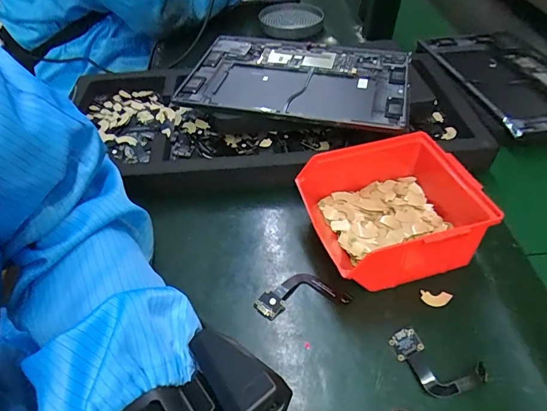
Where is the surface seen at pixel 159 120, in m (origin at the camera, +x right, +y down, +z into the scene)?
(-0.140, -0.104, 0.495)

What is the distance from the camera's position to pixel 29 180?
260mm

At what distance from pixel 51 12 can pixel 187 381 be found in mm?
679

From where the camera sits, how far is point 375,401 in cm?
28.0

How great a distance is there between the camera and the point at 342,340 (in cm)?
31.4

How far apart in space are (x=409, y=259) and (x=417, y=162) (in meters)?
0.13

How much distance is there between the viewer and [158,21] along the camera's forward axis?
64.6 cm

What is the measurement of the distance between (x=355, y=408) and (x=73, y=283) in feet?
0.69

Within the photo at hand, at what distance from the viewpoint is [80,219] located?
0.30m

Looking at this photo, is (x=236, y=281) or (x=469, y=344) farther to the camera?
(x=236, y=281)

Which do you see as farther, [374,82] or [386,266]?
[374,82]

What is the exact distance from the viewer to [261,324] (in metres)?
0.32

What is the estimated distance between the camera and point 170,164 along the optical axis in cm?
43.9

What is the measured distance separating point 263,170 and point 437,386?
24.4 cm

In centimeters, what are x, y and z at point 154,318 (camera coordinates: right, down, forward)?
(-7.5, 7.0, 25.1)

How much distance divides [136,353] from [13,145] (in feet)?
0.48

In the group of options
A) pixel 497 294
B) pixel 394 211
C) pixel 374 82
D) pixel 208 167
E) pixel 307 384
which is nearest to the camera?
pixel 307 384

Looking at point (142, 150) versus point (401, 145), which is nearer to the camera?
point (401, 145)

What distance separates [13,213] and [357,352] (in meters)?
0.26

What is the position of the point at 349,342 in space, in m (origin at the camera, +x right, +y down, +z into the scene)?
(0.059, 0.106, 0.312)

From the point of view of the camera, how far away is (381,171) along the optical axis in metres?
0.41

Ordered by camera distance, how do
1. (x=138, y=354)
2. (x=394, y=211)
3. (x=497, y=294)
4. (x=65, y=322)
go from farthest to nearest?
1. (x=394, y=211)
2. (x=497, y=294)
3. (x=65, y=322)
4. (x=138, y=354)

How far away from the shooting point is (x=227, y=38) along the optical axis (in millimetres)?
555
